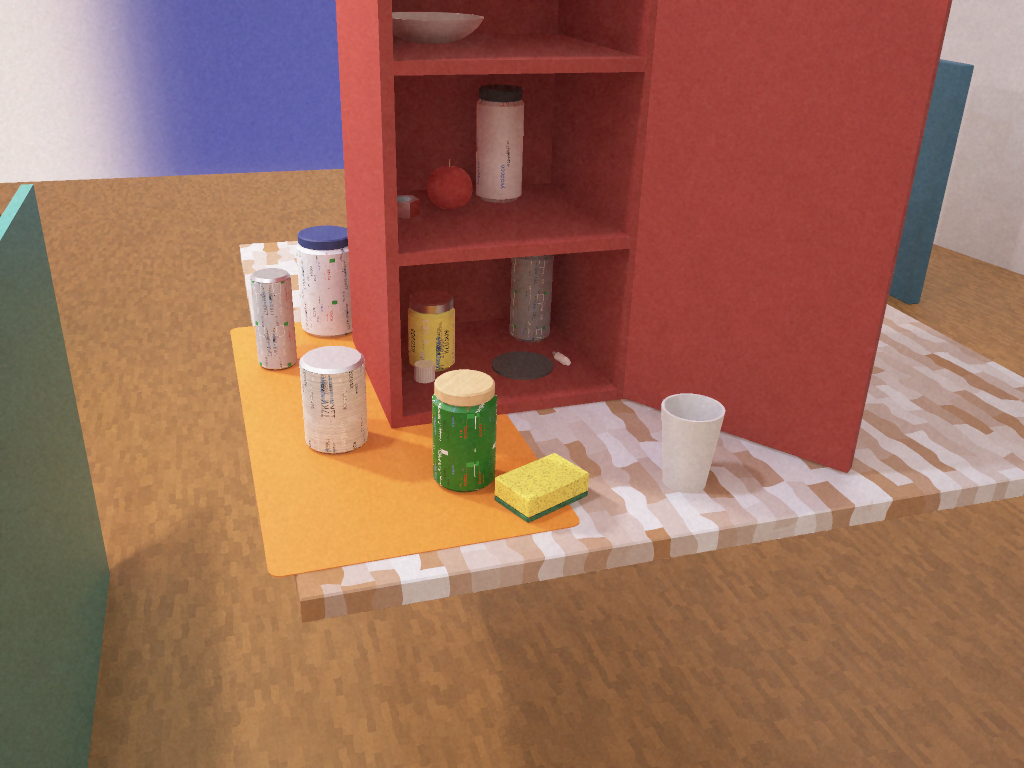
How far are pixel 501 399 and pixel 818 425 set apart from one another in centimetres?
38.9

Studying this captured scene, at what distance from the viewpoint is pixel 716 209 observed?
1066 mm

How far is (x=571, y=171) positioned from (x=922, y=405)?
1.880 ft

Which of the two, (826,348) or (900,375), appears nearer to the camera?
(826,348)

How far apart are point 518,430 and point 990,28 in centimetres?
388.1

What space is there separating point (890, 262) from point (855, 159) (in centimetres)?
11.3

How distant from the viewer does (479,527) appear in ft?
3.16

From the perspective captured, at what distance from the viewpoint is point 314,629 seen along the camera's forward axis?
1.89 meters

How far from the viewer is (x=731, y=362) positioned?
1.12 m

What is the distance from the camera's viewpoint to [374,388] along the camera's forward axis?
4.075ft

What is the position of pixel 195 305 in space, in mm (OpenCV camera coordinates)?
(-1186, -294, 3485)

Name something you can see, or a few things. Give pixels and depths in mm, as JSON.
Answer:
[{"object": "jar", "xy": [464, 430], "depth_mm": 981}, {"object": "cup", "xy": [689, 440], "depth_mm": 999}]

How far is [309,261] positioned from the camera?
1.34 meters

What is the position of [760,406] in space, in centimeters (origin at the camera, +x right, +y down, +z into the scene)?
(29.8, 2.7, 111.7)

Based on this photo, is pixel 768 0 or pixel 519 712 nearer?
pixel 768 0

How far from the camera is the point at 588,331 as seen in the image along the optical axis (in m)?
1.31

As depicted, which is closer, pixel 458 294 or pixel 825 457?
pixel 825 457

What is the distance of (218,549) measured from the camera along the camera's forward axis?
83.59 inches
